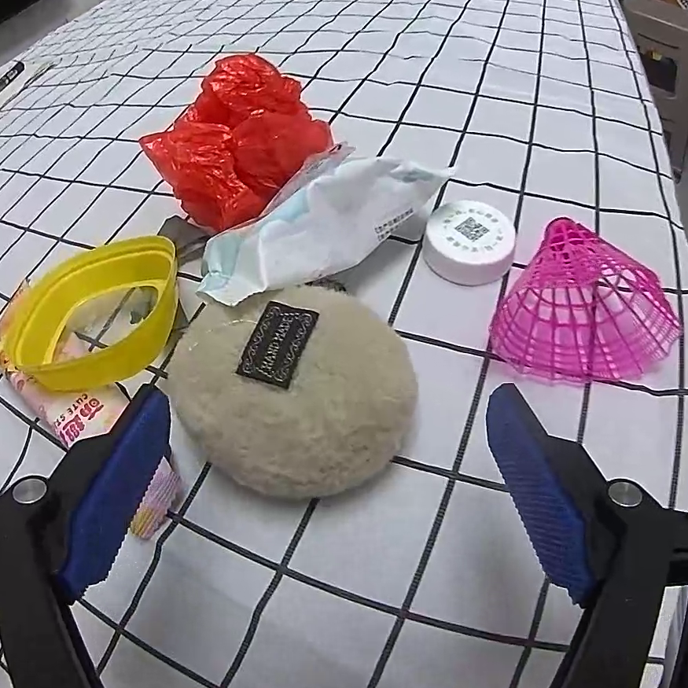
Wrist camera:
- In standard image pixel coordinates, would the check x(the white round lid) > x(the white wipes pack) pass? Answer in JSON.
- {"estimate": "yes"}
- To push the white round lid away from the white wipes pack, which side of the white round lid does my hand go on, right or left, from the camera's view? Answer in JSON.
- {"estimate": "left"}
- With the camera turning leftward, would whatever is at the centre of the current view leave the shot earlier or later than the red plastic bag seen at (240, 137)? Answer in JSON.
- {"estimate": "earlier"}
